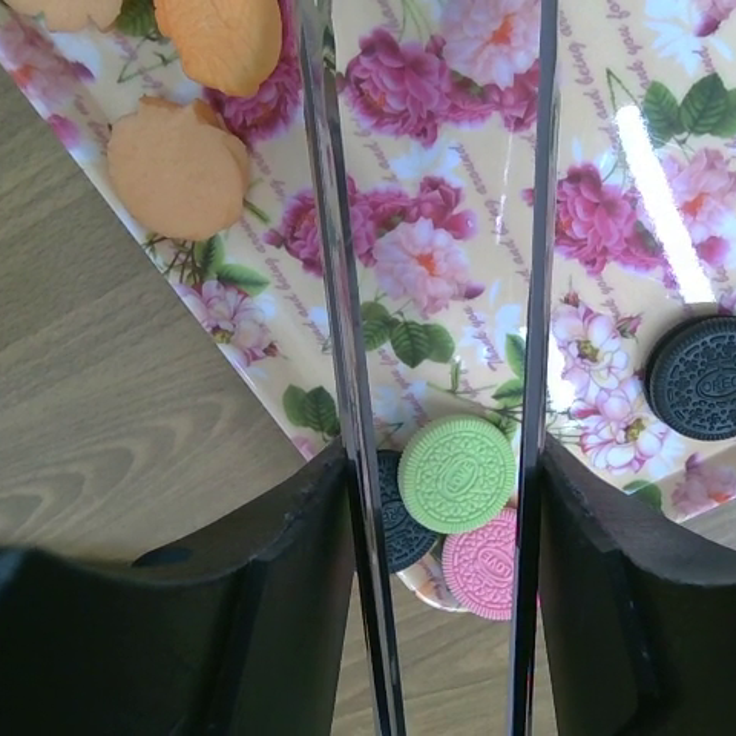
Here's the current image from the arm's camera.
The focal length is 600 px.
the black round cookie at column 402, row 529 from gripper fingertips = 8 centimeters
claw tip to the pink round cookie at column 488, row 565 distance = 10 centimeters
gap fingertips the green round cookie at column 459, row 476 = 7 centimeters
